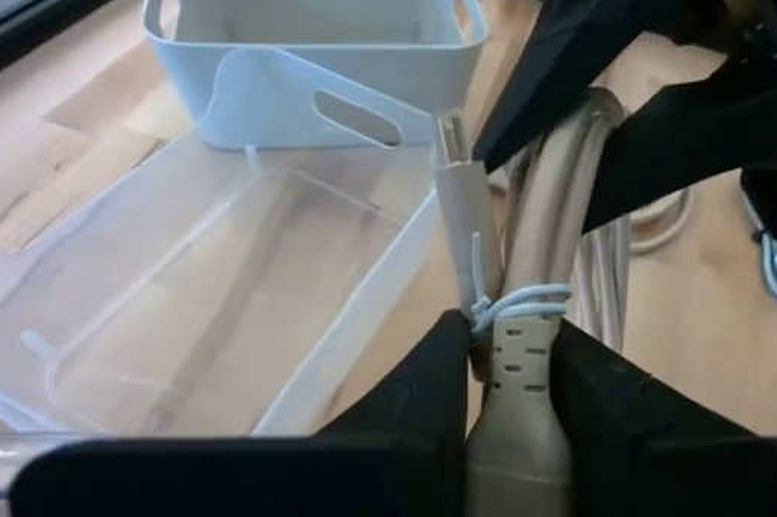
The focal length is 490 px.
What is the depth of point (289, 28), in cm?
38.7
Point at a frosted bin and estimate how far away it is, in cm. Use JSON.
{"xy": [178, 320], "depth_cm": 25.1}
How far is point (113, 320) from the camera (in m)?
0.246
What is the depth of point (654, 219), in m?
0.347
